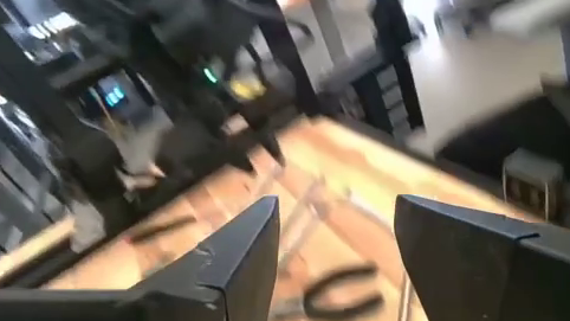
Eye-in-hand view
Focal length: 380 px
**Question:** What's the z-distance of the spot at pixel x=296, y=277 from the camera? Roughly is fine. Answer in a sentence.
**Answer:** Its depth is about 42cm.

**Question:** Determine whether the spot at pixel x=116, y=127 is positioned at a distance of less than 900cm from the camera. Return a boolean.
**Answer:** true

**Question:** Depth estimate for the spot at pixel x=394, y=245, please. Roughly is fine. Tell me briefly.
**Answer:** 39cm or so.

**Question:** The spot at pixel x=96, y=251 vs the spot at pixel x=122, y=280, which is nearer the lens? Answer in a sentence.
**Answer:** Pretty sure it's the spot at pixel x=122, y=280.

